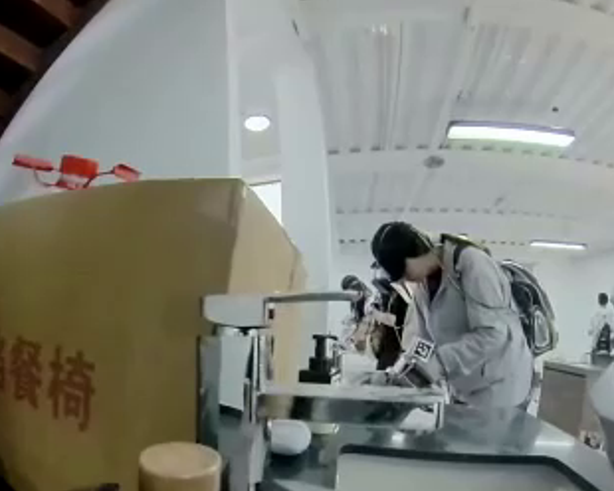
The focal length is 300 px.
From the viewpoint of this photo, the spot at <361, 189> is 450 centimetres away.
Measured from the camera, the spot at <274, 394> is 16 centimetres away.
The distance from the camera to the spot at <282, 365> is 44 centimetres.
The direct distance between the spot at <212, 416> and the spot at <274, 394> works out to 4 centimetres.
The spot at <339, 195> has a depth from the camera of 467 centimetres.
